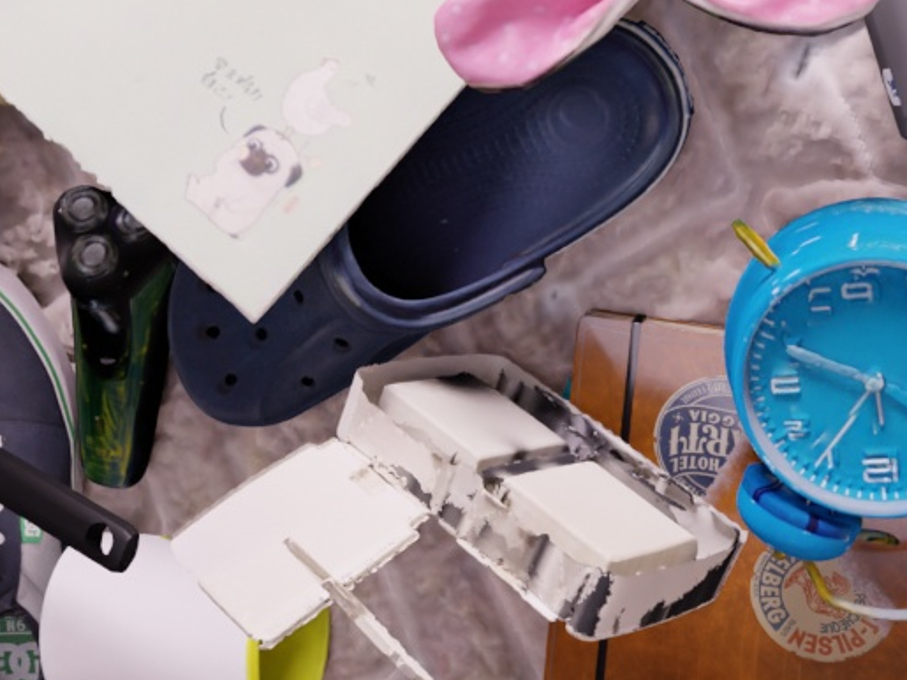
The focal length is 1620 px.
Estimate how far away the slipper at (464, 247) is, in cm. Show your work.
Edges: (179, 383), (683, 68)
Physical size parallel to the image plane ≈ 24.0 cm
Size in pixels = √((683 − 179)² + (383 − 68)²) = 594 px
Depth = focal length × physical size ÷ size in pixels = 1620 × 24.0 ÷ 594 = 65.5 cm
